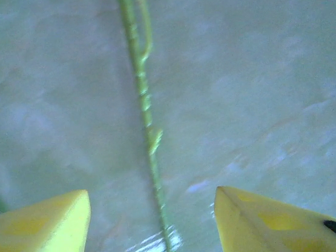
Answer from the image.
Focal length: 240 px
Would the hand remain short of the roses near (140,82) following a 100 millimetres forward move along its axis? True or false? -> False
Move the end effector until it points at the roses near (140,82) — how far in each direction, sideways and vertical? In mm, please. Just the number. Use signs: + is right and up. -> [-6, 27]
